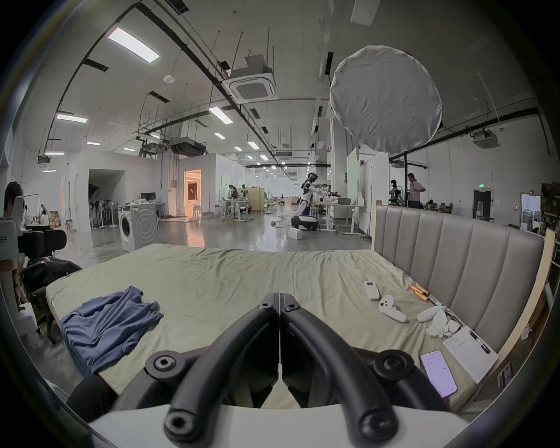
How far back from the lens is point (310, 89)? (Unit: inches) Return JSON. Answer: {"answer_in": 194.2}
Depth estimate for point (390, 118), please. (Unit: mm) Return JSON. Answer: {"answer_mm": 834}
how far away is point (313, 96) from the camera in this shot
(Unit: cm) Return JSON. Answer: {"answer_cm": 542.3}
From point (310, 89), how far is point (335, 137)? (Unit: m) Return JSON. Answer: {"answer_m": 2.168}
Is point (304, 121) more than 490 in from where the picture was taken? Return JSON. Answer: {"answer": false}
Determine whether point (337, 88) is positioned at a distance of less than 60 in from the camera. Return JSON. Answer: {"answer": true}
